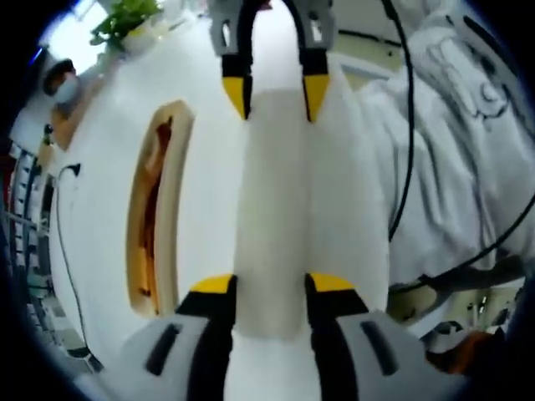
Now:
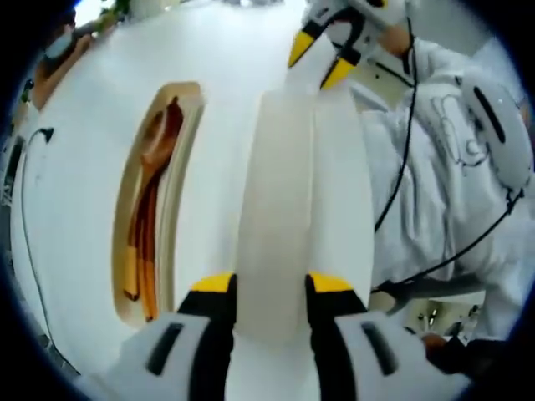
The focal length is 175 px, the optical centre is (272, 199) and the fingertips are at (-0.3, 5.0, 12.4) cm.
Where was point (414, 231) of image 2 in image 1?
[440, 214]
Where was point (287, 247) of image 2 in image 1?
[286, 248]
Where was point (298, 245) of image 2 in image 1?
[297, 246]
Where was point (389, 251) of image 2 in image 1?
[413, 240]
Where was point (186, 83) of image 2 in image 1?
[175, 102]
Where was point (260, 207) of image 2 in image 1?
[255, 213]
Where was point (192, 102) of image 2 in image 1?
[182, 117]
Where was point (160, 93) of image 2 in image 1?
[154, 116]
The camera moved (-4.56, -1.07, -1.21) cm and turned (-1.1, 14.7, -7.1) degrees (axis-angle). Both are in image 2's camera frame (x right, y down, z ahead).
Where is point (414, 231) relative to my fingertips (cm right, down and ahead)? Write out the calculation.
Same point in image 1: (440, 214)
Lens distortion: noticeable, but triangulation still works here
Without the rotation = (440, 214) rotated by (1.1, -14.7, 7.1) degrees = (367, 223)
Disparity in x = 367 − 414 = -47 px
Pixels from centre = 367 − 272 = 95 px
Depth = (focal length × move right − pixels from centre × move ahead) / disparity = (175 × (-4.56) − 95 × (-1.21)) / (-47) = (-798 − (-114.95)) / (-47) = -683.05 / (-47) = 14.5 cm
Right of the camera ≈ 15.9 cm
Down from the camera ≈ 3.6 cm
Offset = (right, down, depth) − fingertips = (15.9, 3.6, 14.5) − (-0.3, 5.0, 12.4) = (16.2, -1.4, 2.1) cm
Would the fingertips close on that exact spot? no
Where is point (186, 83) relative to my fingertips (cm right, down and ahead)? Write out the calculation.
Same point in image 1: (175, 102)
Lens distortion: too large to triangulate
Depth by eye ≈ 13.5 cm
Right of the camera ≈ -8.8 cm
Down from the camera ≈ -12.0 cm
Offset = (right, down, depth) − fingertips = (-8.8, -12.0, 13.5) − (-0.3, 5.0, 12.4) = (-8.5, -17.0, 1.1) cm
Would the fingertips close on that exact spot? no
